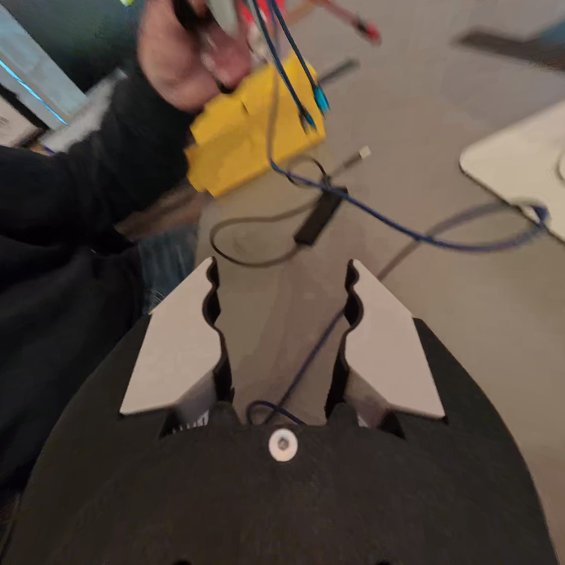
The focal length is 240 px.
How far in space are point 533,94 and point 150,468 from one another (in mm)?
518

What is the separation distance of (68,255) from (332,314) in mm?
394

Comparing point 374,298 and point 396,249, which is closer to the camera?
point 374,298

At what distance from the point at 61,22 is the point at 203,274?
13.876 feet

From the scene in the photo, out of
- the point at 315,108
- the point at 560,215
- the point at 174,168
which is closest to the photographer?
the point at 560,215

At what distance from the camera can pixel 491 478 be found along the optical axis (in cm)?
4.8

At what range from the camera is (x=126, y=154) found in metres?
0.337

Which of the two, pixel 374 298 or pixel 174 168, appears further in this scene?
pixel 174 168

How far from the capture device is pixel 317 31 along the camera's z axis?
0.951m

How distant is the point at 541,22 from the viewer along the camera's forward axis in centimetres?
37.9

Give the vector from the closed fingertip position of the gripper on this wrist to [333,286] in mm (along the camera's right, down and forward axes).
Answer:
(59, 20, 124)

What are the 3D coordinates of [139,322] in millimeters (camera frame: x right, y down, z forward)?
(-51, 15, 86)

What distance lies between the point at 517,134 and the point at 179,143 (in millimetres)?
431

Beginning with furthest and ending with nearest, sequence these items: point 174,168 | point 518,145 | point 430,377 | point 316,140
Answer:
point 316,140, point 174,168, point 518,145, point 430,377

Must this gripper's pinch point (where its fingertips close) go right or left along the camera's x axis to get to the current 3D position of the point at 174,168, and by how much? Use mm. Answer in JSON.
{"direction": "left", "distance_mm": 171}

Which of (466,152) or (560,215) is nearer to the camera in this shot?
(560,215)

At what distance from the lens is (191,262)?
1.532 feet

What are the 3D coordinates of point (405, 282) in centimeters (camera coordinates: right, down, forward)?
(12.6, 0.0, 24.2)

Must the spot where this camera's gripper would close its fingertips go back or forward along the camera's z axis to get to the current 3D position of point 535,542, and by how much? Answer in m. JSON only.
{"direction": "back", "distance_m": 0.111}

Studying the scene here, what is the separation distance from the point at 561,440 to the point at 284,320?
0.221 meters

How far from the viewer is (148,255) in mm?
470

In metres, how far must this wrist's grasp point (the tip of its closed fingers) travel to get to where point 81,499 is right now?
0.127

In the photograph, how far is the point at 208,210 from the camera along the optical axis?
0.506m

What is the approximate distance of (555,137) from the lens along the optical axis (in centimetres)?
25.6

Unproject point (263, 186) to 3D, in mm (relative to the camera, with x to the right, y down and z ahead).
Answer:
(-37, -189, 465)

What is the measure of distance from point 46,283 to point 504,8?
903 millimetres

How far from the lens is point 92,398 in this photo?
0.201 ft
